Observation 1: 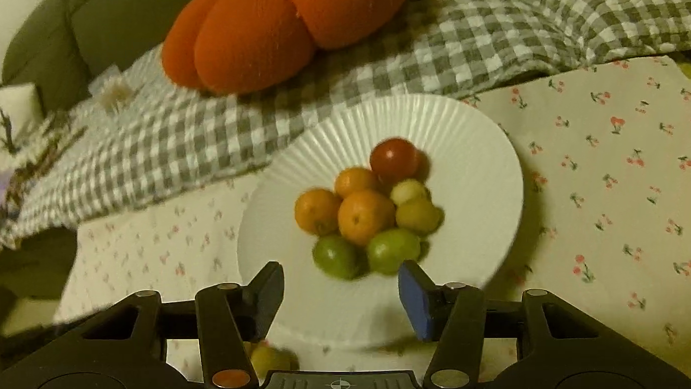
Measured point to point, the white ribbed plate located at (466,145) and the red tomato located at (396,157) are 5cm apart.
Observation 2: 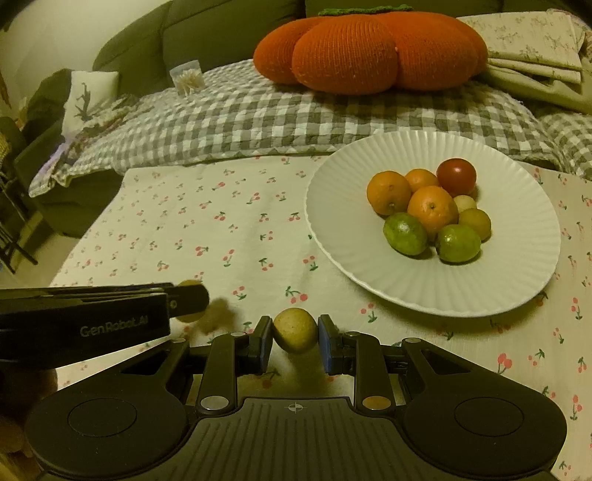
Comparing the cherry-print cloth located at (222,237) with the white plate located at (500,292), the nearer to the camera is the white plate.
